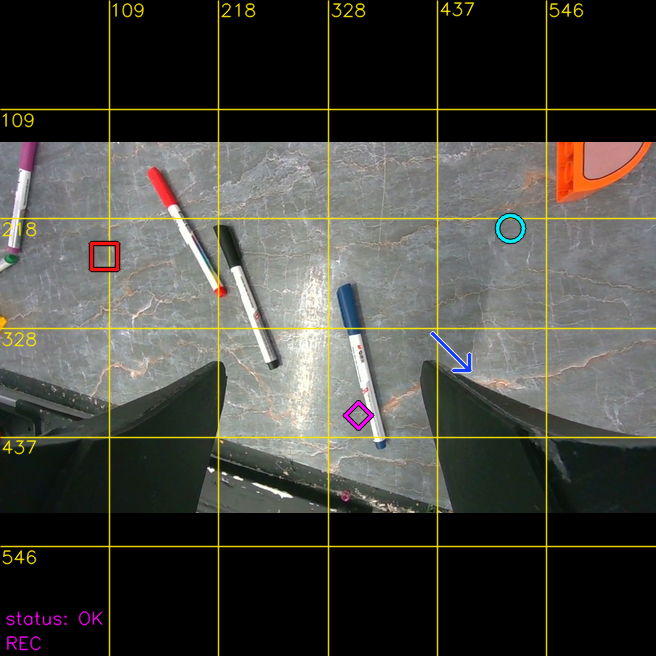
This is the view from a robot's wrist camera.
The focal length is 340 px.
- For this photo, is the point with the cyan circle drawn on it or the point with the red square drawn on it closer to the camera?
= point with the cyan circle drawn on it
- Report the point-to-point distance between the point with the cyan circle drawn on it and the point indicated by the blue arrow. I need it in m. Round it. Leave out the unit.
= 0.11
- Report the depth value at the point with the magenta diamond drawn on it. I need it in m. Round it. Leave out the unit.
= 0.29
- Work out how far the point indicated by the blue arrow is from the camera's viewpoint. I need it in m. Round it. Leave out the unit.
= 0.26
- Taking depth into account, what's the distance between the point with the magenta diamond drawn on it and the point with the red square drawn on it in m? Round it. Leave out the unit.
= 0.32
